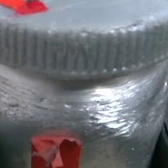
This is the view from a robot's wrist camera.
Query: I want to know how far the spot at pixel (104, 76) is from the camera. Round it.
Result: 5 cm
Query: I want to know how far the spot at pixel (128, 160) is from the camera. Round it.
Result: 7 cm
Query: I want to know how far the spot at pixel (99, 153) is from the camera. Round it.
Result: 6 cm
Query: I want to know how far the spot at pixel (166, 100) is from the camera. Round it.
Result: 7 cm
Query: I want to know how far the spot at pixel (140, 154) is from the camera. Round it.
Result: 7 cm
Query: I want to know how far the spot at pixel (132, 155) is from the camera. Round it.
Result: 7 cm
